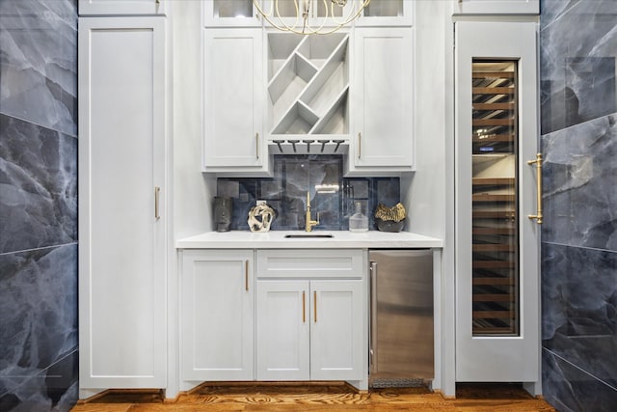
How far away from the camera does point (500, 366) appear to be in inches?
66.6

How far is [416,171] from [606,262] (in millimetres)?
1013

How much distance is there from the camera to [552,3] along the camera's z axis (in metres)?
1.61

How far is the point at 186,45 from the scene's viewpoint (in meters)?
1.86

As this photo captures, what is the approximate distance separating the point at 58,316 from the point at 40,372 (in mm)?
237

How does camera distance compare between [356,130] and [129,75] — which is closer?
[129,75]

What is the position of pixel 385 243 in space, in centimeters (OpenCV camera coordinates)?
(41, 20, 170)

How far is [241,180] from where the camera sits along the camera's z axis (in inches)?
94.0

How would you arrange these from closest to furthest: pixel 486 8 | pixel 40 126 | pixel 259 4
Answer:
pixel 40 126 → pixel 486 8 → pixel 259 4

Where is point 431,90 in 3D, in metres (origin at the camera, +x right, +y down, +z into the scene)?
(0.71, -0.67, 1.85)

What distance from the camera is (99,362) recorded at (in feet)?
5.45

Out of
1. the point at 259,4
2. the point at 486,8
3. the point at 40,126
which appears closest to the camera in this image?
the point at 40,126

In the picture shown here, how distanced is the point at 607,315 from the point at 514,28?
1.44 m

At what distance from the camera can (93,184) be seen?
64.9 inches

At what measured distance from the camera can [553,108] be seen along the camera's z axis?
160 centimetres

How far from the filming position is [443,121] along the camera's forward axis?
1.70 meters

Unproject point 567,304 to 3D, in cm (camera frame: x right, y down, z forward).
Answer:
(124, 47, 154)

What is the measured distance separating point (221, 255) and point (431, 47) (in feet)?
5.47

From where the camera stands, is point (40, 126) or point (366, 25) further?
point (366, 25)

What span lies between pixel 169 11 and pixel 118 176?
89 cm

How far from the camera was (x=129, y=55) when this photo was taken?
65.0 inches

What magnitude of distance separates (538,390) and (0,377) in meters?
2.48

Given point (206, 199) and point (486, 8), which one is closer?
point (486, 8)
